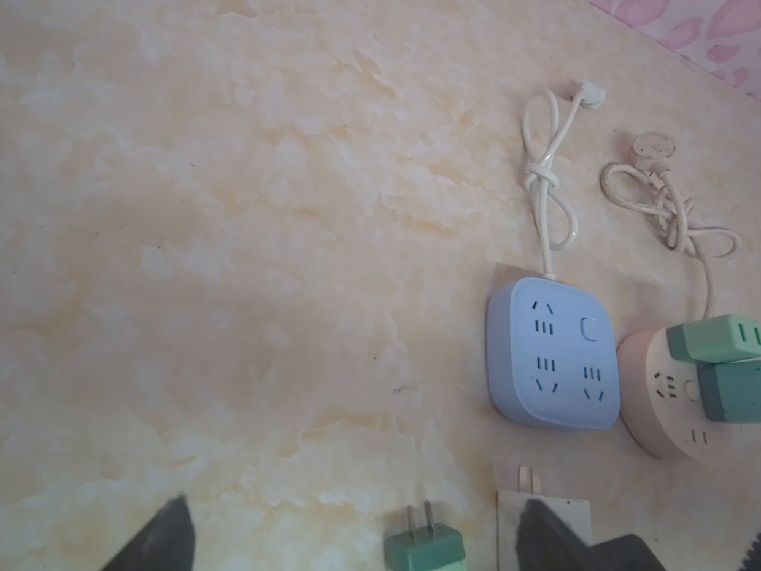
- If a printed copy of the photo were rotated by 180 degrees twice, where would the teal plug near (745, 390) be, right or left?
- right
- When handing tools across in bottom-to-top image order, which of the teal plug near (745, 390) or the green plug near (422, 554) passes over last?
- the teal plug
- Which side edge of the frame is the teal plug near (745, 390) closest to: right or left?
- right
